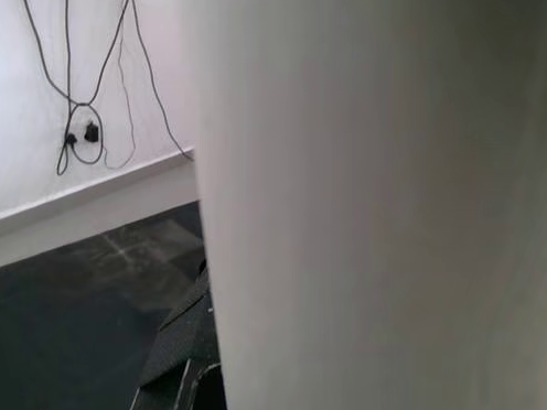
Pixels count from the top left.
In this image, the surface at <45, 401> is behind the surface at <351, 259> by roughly 10.6 inches.
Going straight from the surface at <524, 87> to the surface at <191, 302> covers 2.5 inches.
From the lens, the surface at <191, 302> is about 3.2 inches away.
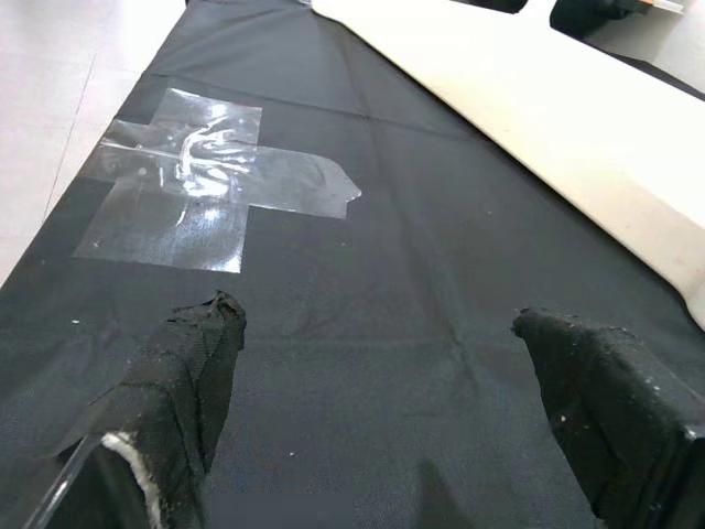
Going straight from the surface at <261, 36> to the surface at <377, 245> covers 10.3 inches.
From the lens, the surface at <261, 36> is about 14.9 inches away.
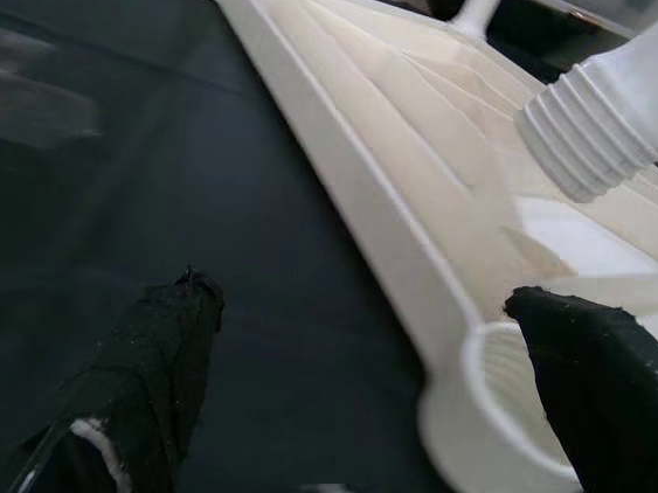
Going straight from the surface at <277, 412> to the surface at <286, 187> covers 4.8 inches.
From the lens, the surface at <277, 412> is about 5.8 inches away.
